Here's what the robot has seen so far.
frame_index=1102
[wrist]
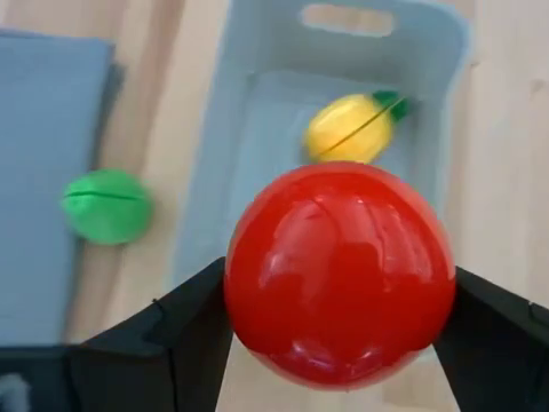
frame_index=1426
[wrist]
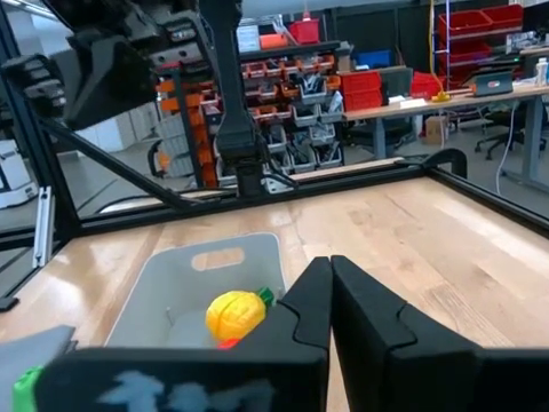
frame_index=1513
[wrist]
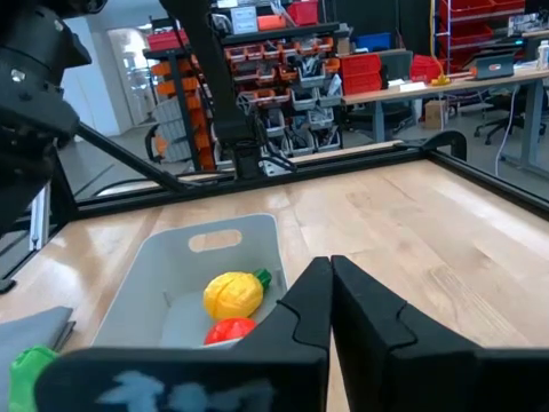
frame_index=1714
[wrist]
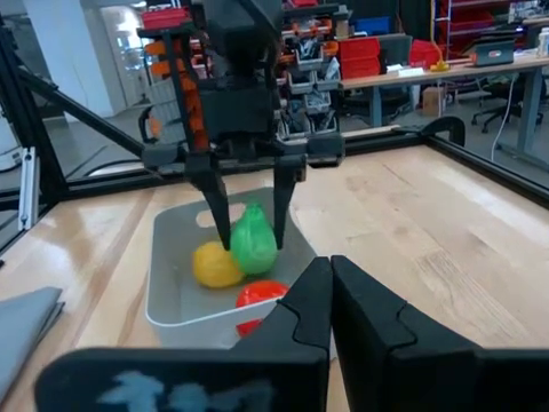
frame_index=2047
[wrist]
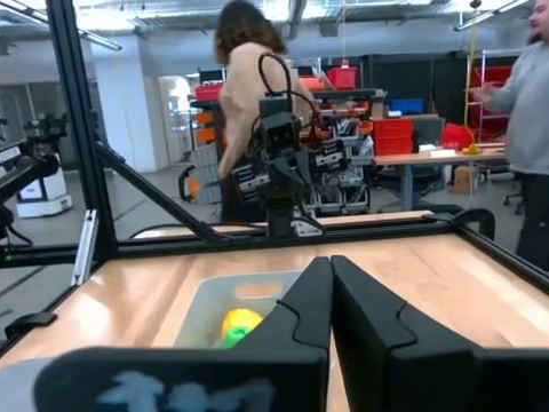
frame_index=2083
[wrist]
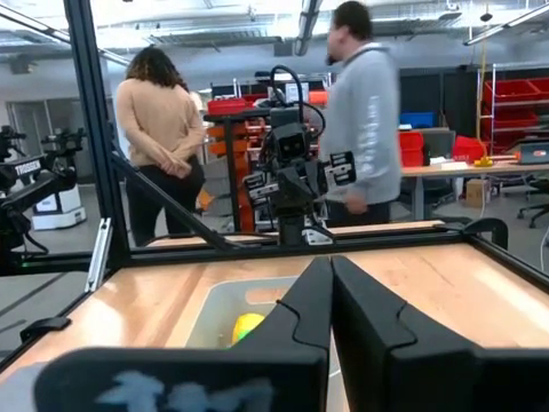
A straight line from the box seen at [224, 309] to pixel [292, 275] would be 10 inches long.
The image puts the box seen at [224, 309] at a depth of 17 inches.
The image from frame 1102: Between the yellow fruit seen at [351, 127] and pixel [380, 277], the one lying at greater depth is the yellow fruit seen at [351, 127].
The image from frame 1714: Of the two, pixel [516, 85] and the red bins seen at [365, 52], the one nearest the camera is the red bins seen at [365, 52].
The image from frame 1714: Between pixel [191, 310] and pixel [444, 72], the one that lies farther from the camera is pixel [444, 72].
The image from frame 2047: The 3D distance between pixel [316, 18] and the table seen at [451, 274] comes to 180 inches.
